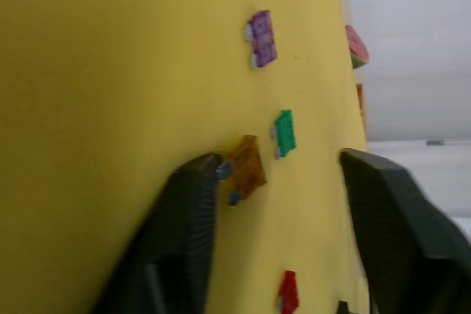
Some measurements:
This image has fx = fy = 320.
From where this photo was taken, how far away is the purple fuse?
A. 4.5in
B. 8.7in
A
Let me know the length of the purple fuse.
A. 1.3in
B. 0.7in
B
